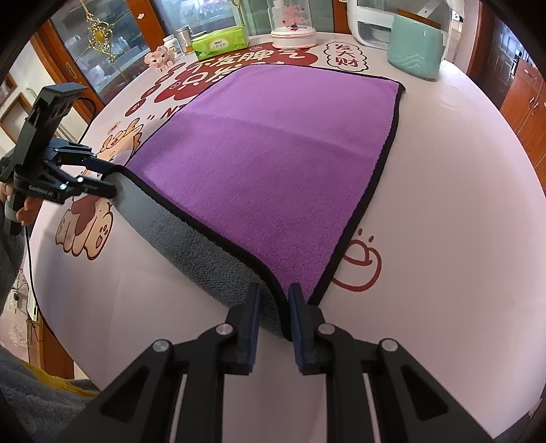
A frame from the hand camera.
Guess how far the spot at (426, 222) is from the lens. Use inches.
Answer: 5.5 inches.
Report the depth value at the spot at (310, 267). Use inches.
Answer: 5.4 inches.
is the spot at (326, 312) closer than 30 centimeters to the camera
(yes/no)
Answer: Yes.
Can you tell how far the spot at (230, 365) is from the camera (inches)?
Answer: 2.5 inches.
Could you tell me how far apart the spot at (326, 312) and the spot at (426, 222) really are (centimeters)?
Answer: 11.0 centimeters.
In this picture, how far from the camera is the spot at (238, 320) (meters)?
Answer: 0.087 meters.
